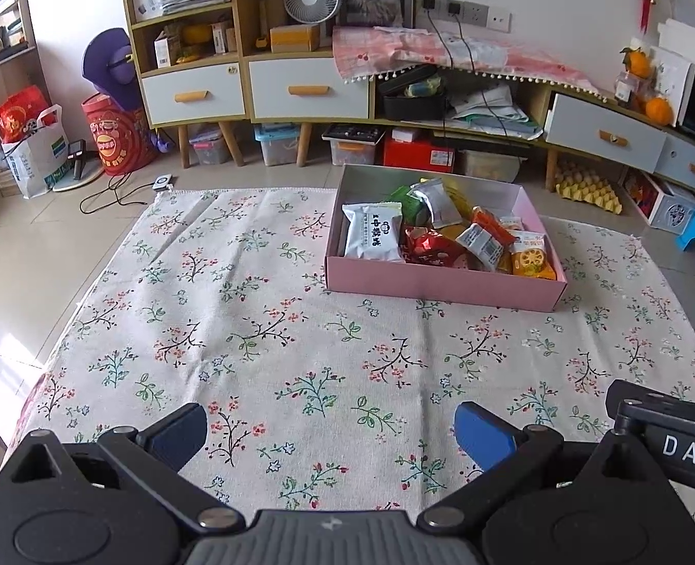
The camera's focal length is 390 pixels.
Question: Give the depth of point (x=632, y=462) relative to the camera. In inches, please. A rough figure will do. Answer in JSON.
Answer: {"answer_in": 3}

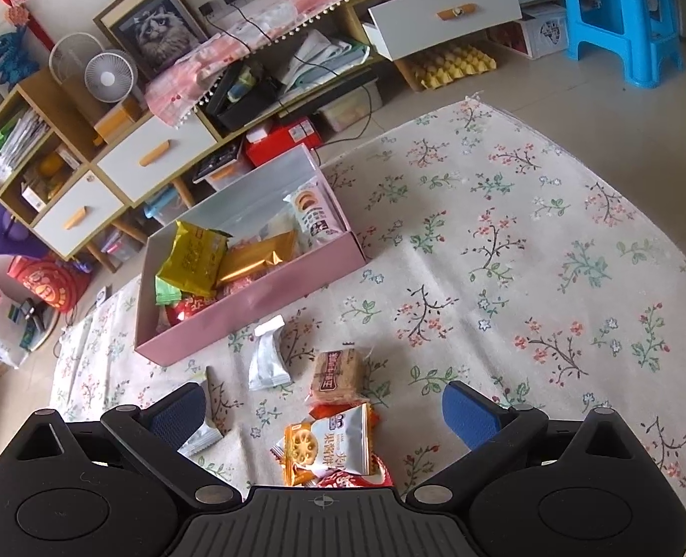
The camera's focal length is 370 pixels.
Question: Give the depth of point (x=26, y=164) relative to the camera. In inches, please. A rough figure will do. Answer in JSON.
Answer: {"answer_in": 32}

